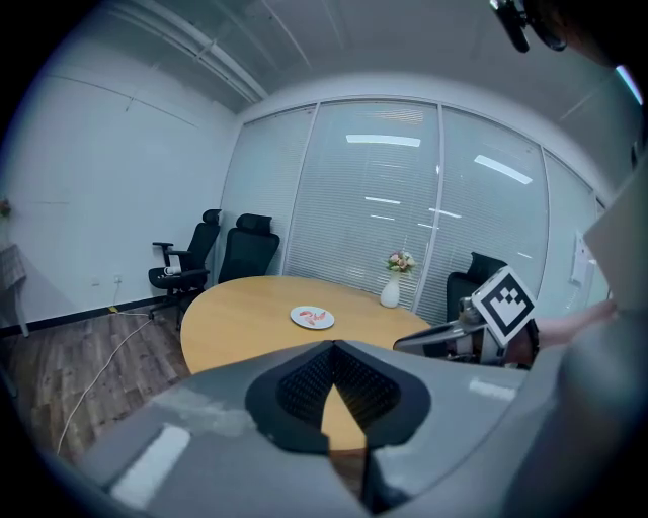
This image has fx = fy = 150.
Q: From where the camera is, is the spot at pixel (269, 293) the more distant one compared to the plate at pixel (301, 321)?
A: Yes
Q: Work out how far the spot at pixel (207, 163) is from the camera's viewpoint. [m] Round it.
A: 1.34 meters
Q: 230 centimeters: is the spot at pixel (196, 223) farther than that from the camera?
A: No
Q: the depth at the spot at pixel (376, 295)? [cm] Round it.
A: 95 centimeters
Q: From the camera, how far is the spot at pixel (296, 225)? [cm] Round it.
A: 122 centimeters
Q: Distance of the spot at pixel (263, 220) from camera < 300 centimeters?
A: Yes
